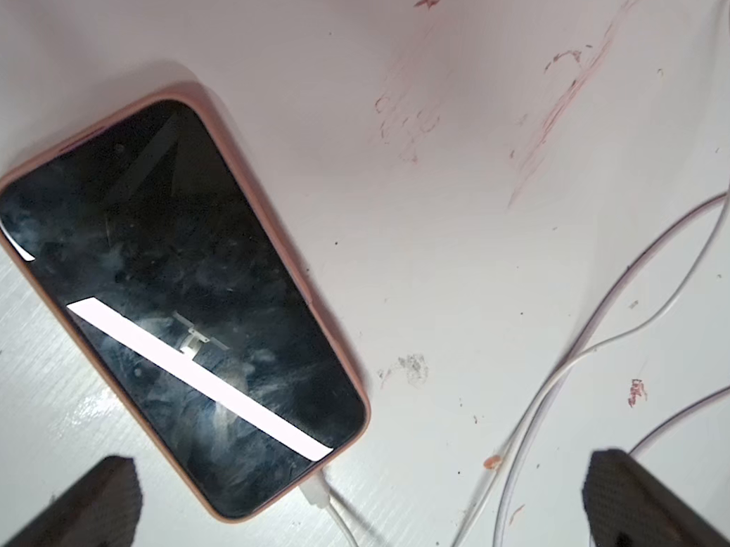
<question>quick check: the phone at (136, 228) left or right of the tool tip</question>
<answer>left</answer>
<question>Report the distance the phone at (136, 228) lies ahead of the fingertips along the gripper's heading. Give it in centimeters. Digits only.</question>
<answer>7.9</answer>
